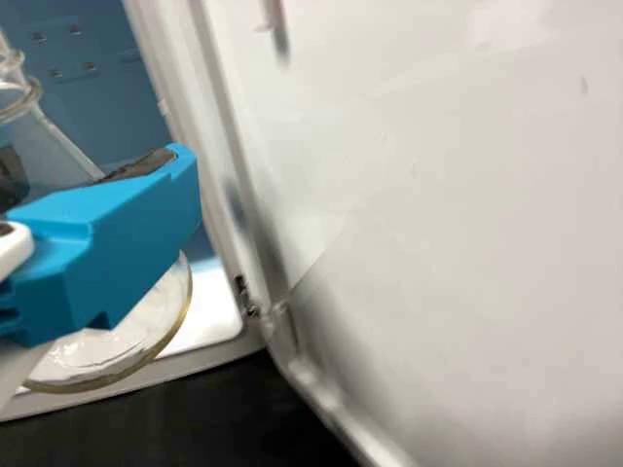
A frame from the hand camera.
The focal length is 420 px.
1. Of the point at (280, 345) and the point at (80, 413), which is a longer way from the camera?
The point at (80, 413).
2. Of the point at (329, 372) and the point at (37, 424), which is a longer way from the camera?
The point at (37, 424).
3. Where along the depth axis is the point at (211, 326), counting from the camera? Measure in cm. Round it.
30 cm.
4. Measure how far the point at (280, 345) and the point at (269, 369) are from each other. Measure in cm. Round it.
7 cm.
